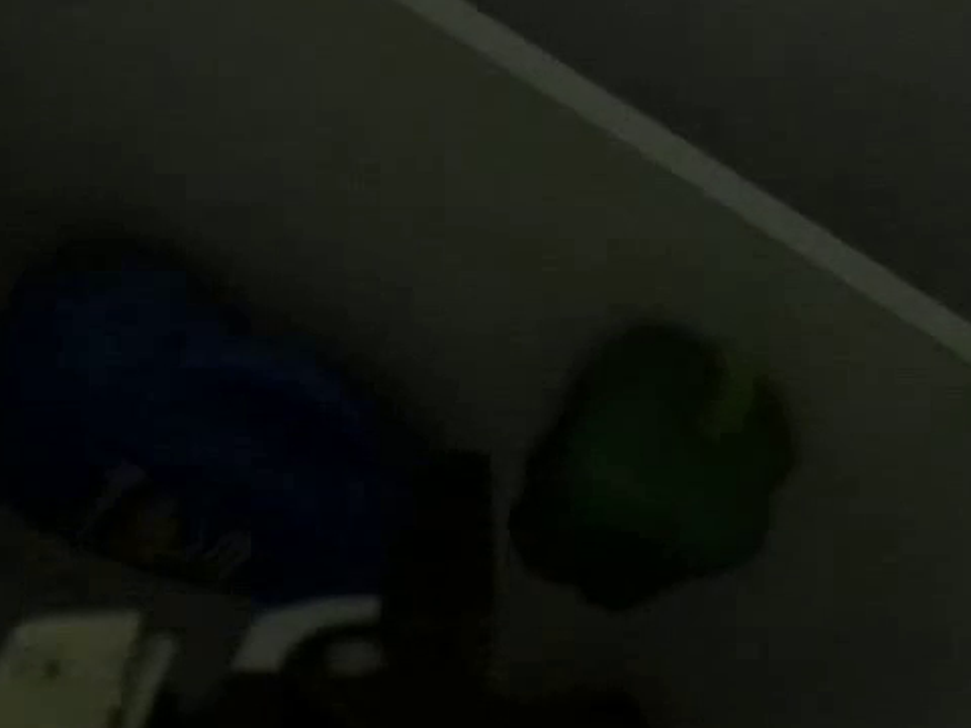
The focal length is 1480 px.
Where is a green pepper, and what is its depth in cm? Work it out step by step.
Location: (658, 474)
Edges: (550, 419), (767, 531)
Span in pixels = sqrt((767 - 550)^2 + (531 - 419)^2) = 244 px
Physical span ≈ 4.8 cm
Distance from the camera = focal length * physical span / span in pixels = 1480 * 4.8 / 244 = 29.1 cm
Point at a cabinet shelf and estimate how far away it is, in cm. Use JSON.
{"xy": [316, 92], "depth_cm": 27.0}
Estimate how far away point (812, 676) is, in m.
0.340
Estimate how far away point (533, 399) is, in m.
0.313
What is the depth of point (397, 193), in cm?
28.2
